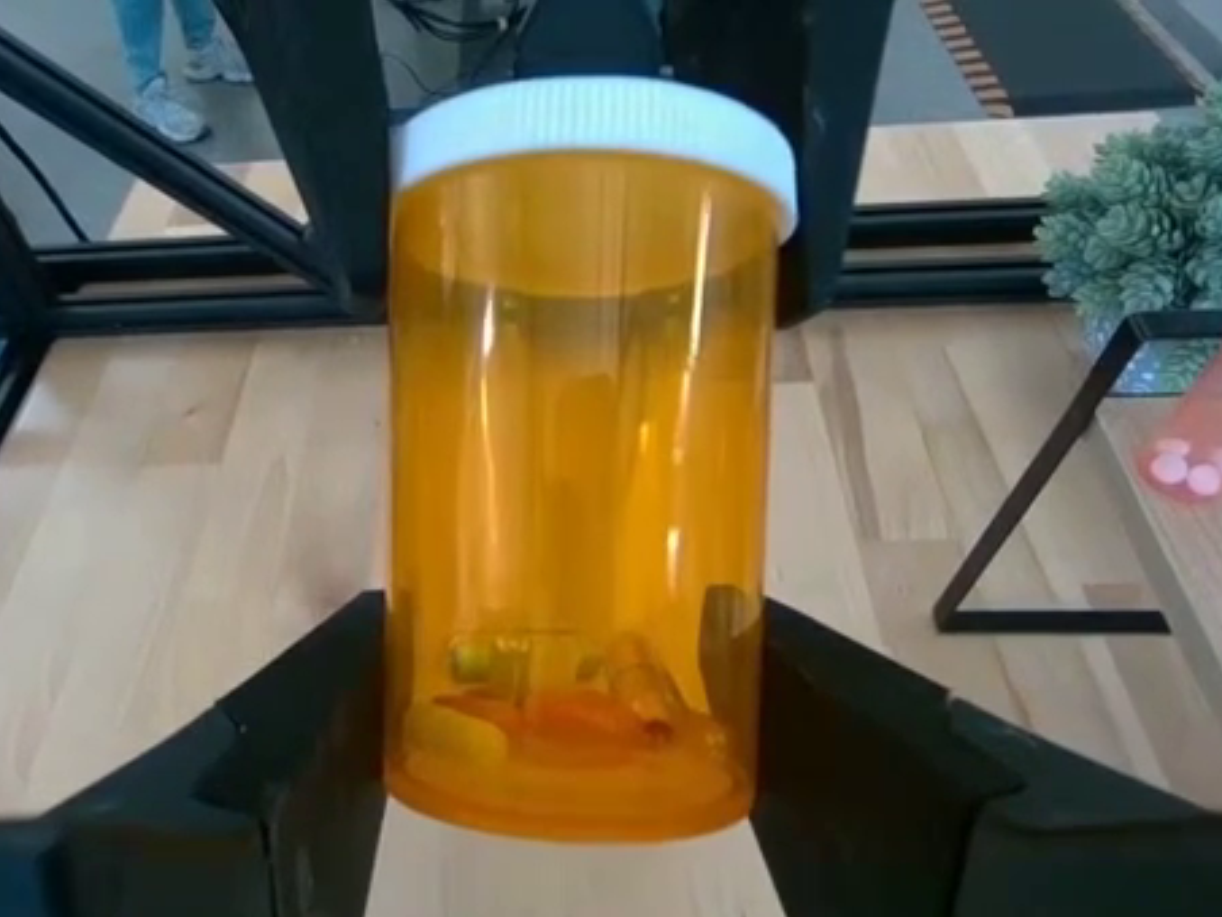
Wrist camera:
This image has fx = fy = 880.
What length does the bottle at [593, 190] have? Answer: 6.8 cm
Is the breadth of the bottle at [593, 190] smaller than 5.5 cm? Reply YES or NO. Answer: YES
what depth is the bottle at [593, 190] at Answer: 7.8 cm
